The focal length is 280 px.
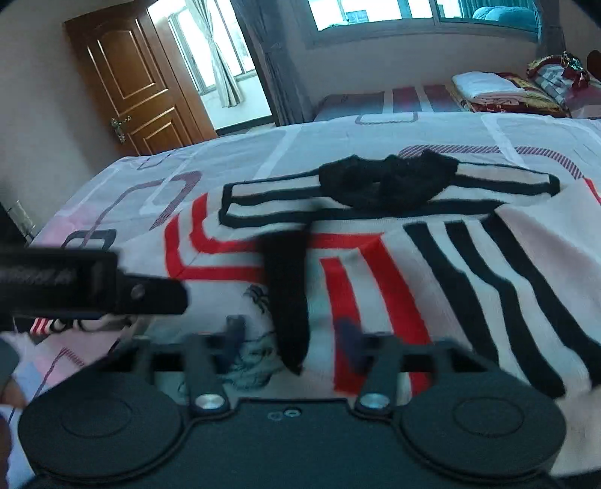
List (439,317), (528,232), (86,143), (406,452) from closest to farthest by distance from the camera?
1. (406,452)
2. (439,317)
3. (528,232)
4. (86,143)

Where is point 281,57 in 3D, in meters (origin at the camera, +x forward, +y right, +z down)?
(1.453, -0.102, -1.263)

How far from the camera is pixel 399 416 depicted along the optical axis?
2.01 inches

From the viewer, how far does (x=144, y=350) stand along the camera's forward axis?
76 mm

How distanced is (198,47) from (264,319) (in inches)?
159.14

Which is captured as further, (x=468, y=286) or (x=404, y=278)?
(x=404, y=278)

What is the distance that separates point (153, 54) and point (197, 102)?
635mm

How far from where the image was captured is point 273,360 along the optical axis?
0.167m

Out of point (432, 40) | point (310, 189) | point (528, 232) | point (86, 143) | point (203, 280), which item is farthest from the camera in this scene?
point (86, 143)

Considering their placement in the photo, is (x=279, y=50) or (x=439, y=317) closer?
(x=439, y=317)

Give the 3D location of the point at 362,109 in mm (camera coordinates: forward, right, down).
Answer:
(1310, 347, -774)

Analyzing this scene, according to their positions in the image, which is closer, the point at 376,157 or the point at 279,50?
the point at 376,157

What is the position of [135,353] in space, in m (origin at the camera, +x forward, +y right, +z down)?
(0.074, -0.052, 0.031)

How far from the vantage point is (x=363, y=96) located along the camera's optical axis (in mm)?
1490

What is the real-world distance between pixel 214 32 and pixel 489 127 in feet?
12.663

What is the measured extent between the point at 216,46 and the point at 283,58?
7.150 feet

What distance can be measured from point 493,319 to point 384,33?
184.7 centimetres

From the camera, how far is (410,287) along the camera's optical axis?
160 millimetres

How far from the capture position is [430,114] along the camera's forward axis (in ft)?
1.241

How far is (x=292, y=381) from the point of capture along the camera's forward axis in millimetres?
153

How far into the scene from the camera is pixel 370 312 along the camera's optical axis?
0.163 m

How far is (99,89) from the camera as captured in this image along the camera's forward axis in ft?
4.173

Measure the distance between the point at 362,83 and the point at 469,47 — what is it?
0.782m
